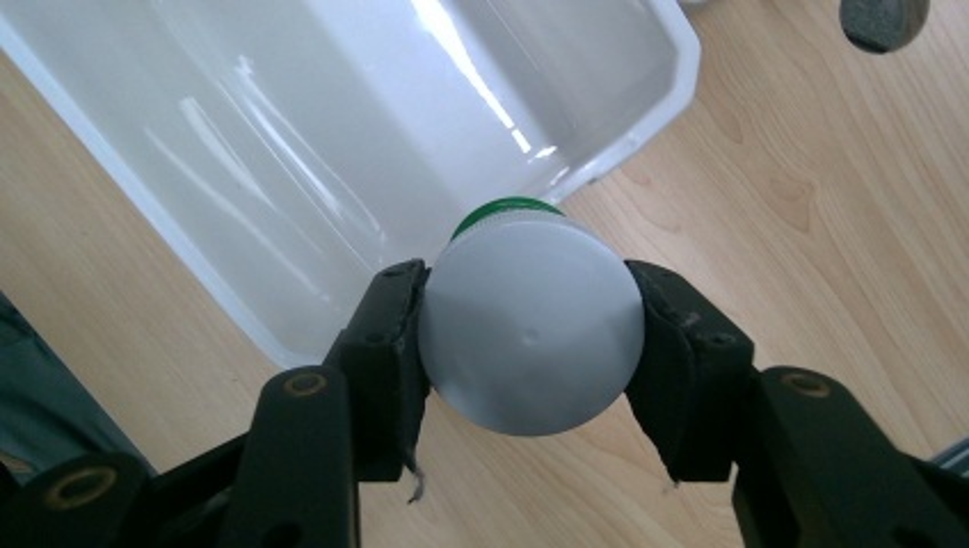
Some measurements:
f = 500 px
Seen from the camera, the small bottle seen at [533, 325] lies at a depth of 3.4 inches.
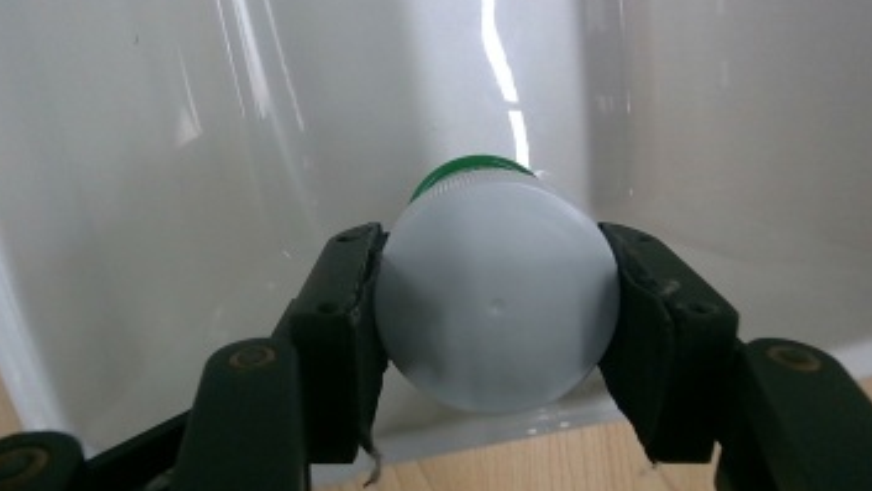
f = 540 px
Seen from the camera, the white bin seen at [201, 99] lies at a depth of 7.5 inches.
